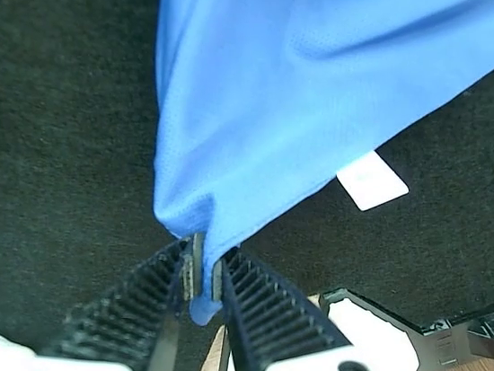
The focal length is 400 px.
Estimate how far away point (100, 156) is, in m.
0.172
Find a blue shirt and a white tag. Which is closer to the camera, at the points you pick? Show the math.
Blue shirt: at (304, 87), depth: about 14.3 cm
White tag: at (372, 181), depth: about 18.9 cm
Comparison: 14.3 < 18.9
Answer: blue shirt
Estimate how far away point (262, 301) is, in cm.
10.0
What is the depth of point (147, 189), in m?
0.182
